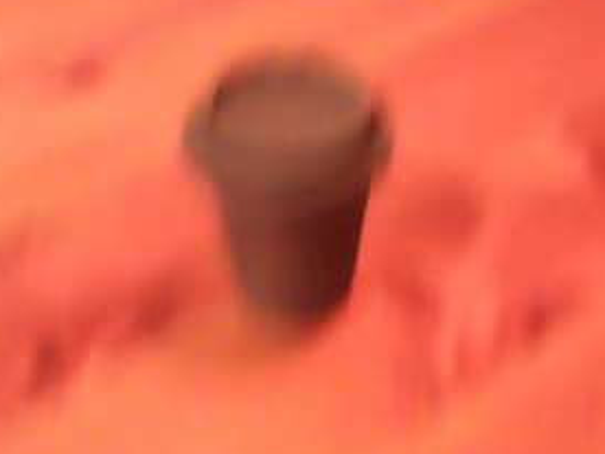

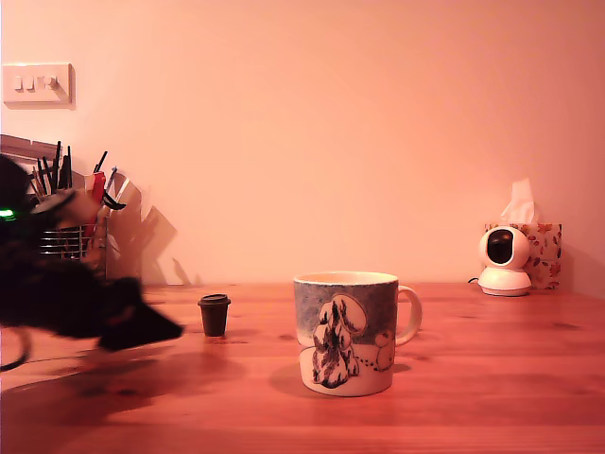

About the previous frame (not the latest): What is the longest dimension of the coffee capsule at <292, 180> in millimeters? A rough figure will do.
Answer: 46
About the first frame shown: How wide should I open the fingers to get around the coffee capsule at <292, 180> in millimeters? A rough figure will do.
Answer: 32
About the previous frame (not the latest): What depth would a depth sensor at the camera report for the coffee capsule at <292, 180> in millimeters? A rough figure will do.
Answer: 163
